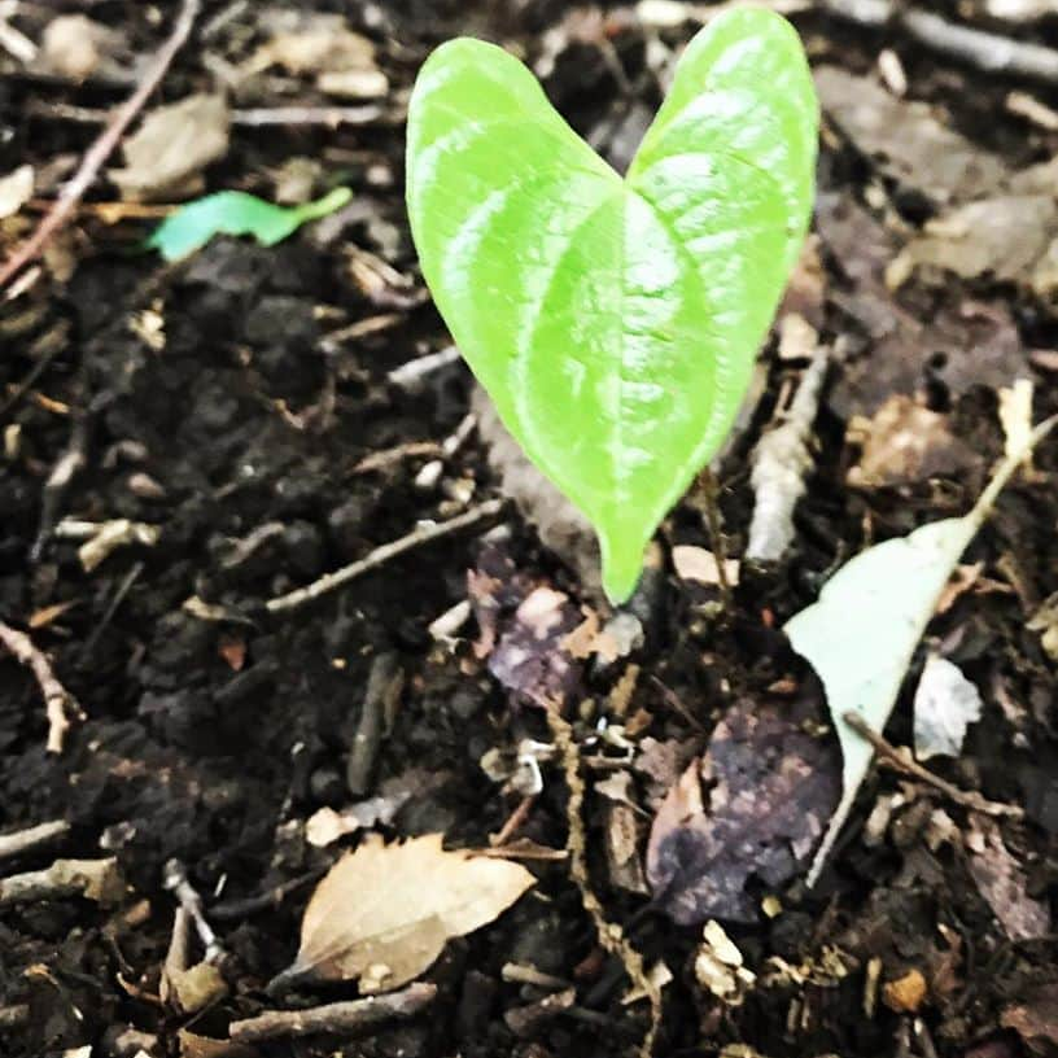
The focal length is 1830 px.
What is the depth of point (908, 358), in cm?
24.5
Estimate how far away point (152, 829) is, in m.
0.203
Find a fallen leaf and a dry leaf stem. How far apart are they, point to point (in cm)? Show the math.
Fallen leaf: pixel (893, 611), depth ≈ 21.5 cm
Dry leaf stem: pixel (595, 904), depth ≈ 19.9 cm
Difference across the image ≈ 4.5 cm
Depth difference = 21.5 - 19.9 = 1.6 cm
Total distance = sqrt(difference across the image^2 + depth difference^2) = sqrt(4.5^2 + 1.6^2) = 4.8 cm
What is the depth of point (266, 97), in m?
0.276
